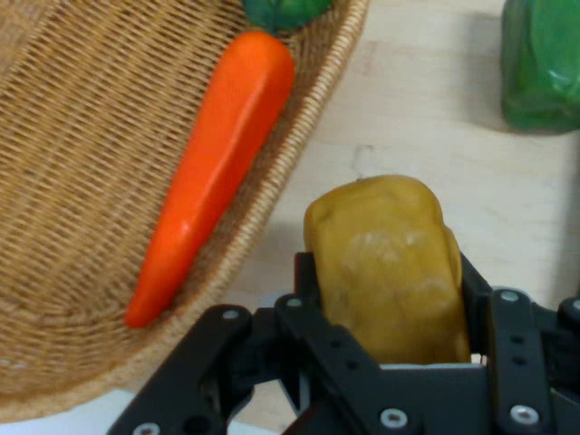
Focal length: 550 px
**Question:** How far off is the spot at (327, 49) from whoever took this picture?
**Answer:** Approx. 27.7 cm

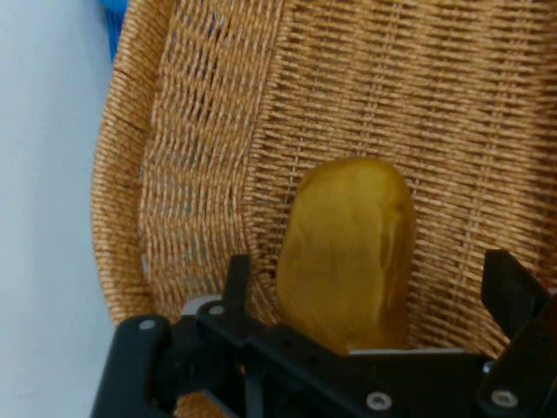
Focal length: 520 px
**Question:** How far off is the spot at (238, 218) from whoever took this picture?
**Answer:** Approx. 28.1 cm

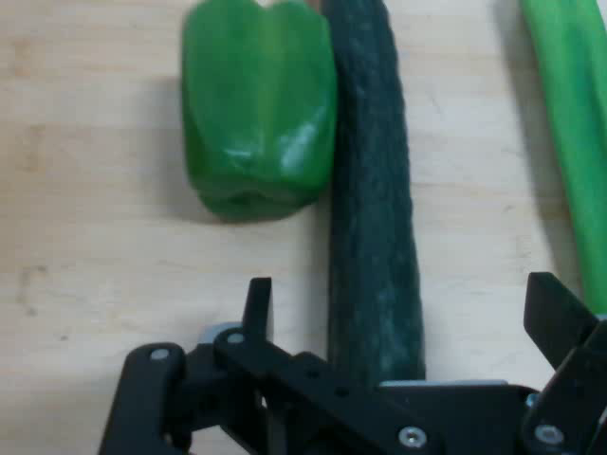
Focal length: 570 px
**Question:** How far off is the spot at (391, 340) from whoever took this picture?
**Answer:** Approx. 21.0 cm

